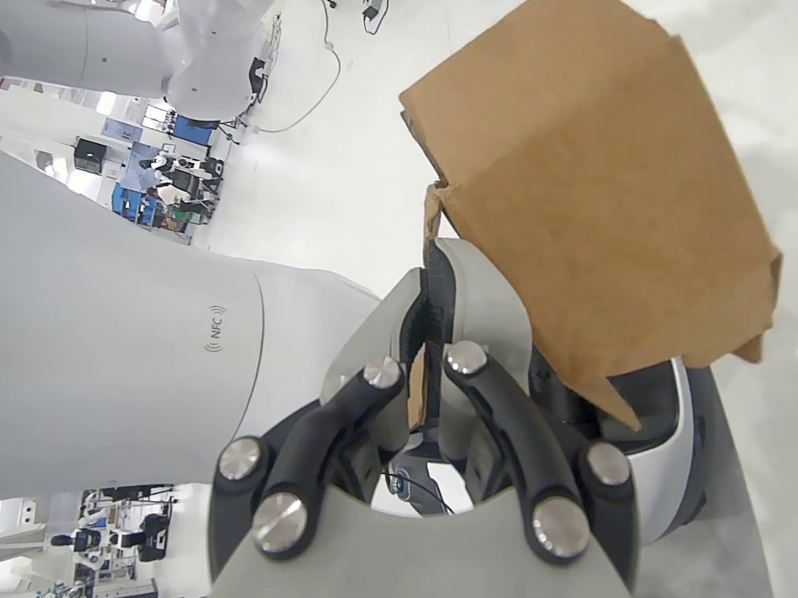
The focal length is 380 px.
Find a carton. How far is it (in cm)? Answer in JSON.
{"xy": [595, 180], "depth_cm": 11.5}
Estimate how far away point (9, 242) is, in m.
0.213
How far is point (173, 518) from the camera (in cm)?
354.1
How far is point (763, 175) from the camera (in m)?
0.240
